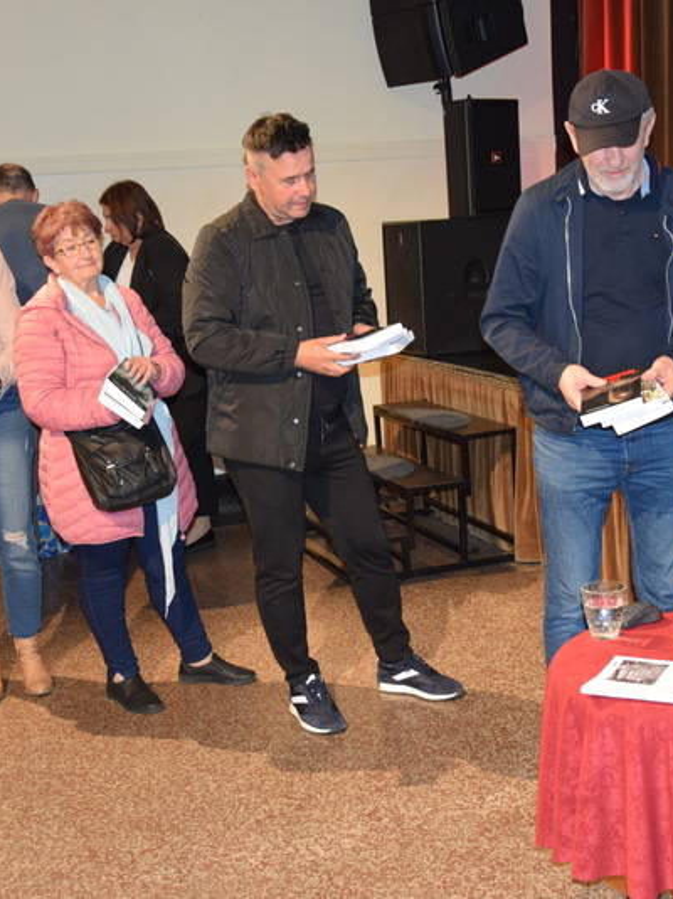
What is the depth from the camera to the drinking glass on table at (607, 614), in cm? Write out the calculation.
Opposite edges: (604, 580), (604, 640)
True span parallel to the image plane ≈ 10.8 cm
Span in pixels = 640 - 580 = 60 px
Focal length ≈ 1220 px
Depth = focal length × true span / span in pixels = 1220 × 10.8 / 60 = 219.6 cm
